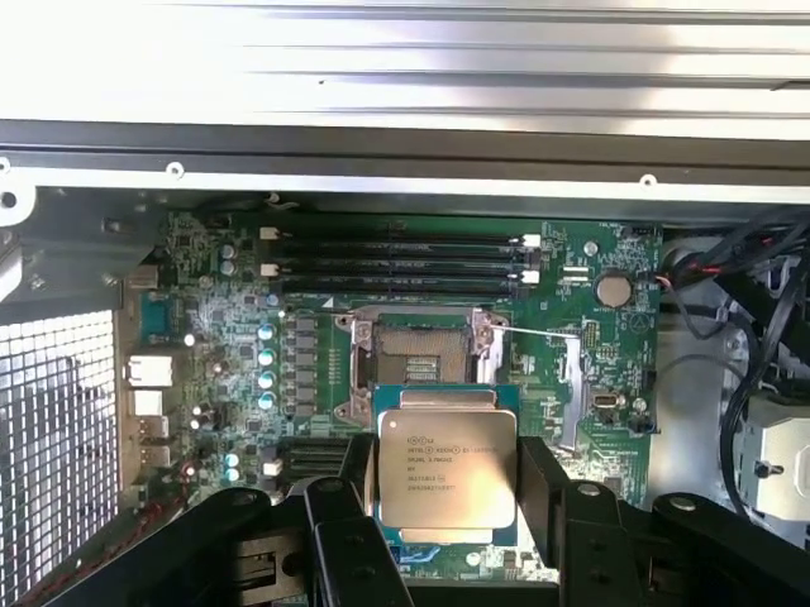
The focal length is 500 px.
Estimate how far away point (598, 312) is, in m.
0.298
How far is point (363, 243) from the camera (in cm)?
29.2
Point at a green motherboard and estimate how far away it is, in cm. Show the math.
Pixel: (266, 297)
Endpoints: (184, 352), (653, 360)
Size in the image = sqrt((653 - 184)**2 + (360 - 352)**2) = 469 px
Actual size ~ 28.3 cm
Distance from the camera = focal length * actual size / size in the image = 500 * 28.3 / 469 = 30.2 cm
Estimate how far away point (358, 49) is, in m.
0.309
